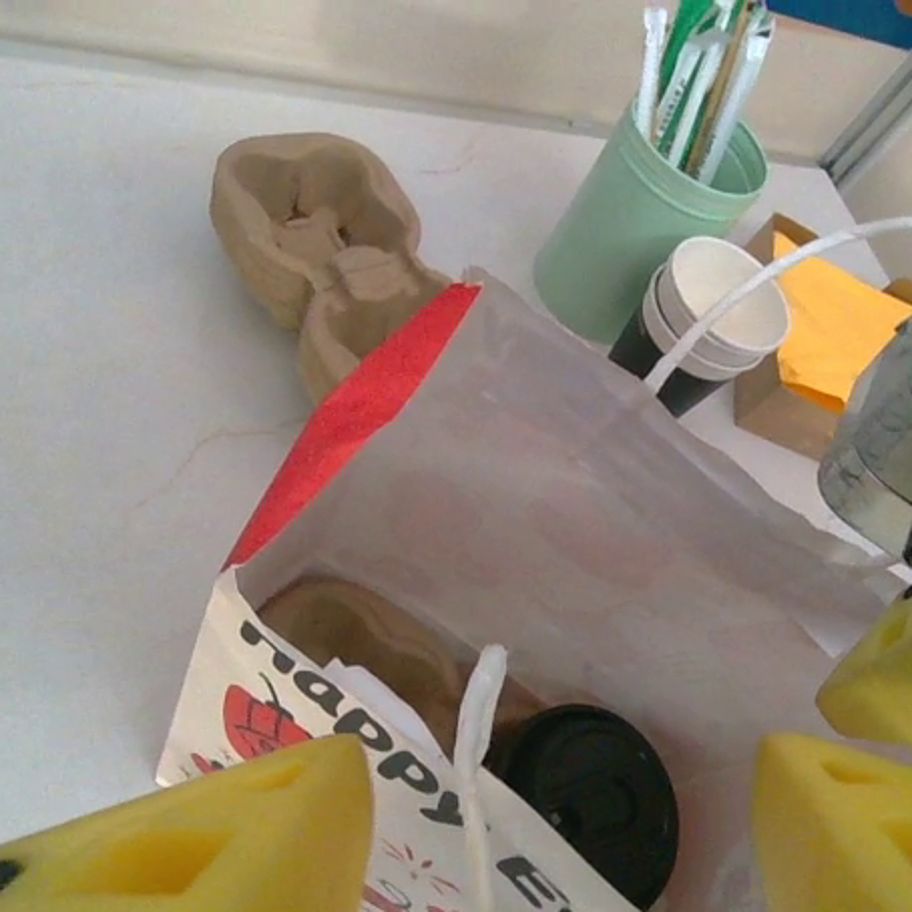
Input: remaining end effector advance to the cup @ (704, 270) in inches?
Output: Roughly 16.7 inches ahead of the tips.
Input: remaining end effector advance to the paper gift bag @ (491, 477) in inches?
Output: Roughly 7.6 inches ahead of the tips.
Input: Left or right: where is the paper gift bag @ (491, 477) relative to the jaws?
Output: The answer is left.
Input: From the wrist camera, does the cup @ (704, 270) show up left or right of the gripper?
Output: right
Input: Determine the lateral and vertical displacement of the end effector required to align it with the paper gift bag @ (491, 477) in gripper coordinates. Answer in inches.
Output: Move 0.9 inches to the left and 2.1 inches down.
